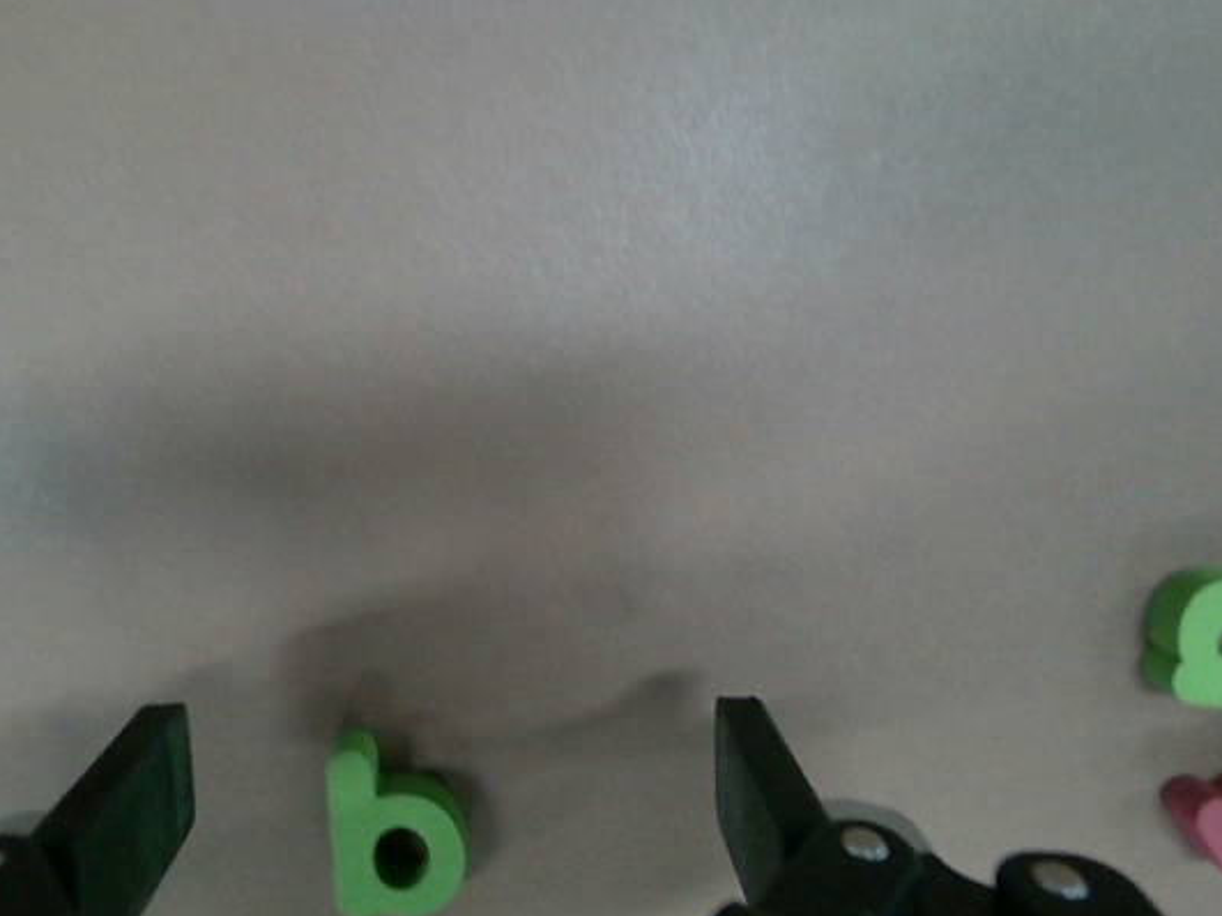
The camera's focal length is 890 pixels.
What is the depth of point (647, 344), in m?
0.158
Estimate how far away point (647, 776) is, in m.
0.165
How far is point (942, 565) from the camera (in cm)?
16.1
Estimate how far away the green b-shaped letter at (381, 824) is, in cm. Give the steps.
Physical size ≈ 2.4 cm
Opposite edges: (330, 828), (463, 818)
Size in the image = √((463 - 330)² + (828 - 818)²) = 133 px
Depth = focal length × physical size / size in the image = 890 × 2.4 / 133 = 16.1 cm
